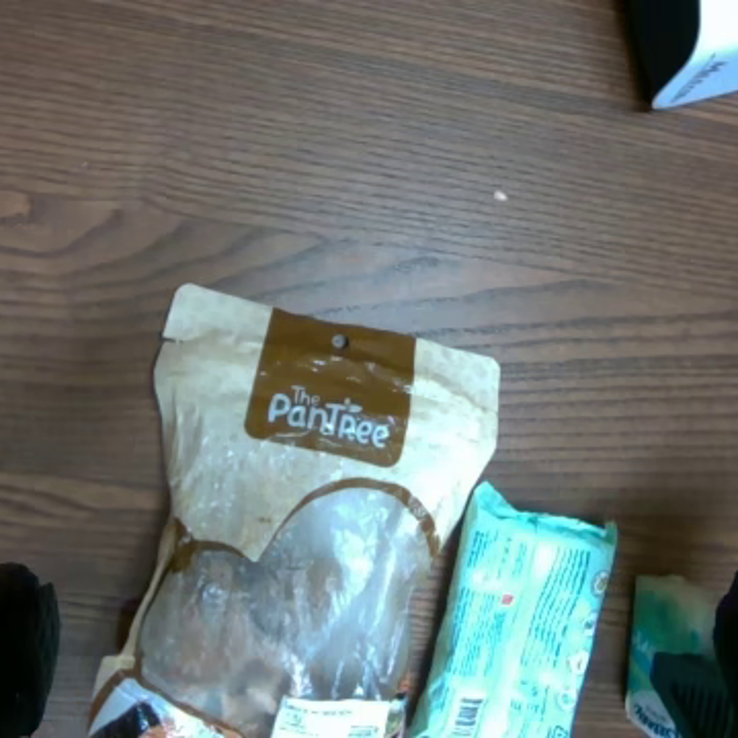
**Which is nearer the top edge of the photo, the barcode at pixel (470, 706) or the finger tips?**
The finger tips are closer to the top edge than the barcode at pixel (470, 706).

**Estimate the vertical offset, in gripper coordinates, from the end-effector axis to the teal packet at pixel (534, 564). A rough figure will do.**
In the gripper's frame, the vertical correction needed to align with the teal packet at pixel (534, 564) is 0.14 m down.

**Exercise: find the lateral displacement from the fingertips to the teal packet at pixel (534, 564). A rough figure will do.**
0.08 m right to line up with the teal packet at pixel (534, 564).

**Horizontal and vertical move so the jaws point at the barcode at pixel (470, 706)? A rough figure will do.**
Slide 0.05 m right and 0.20 m down.

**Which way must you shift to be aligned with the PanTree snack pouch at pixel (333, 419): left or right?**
Going by the photo, left.

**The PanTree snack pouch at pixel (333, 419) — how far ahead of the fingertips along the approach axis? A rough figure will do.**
0.18 m in the pointing direction.

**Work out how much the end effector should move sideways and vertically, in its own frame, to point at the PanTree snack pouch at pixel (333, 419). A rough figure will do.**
In the gripper's frame, pointing the fingers straight at the PanTree snack pouch at pixel (333, 419) calls for a shift of 0.01 m left and 0.07 m down.

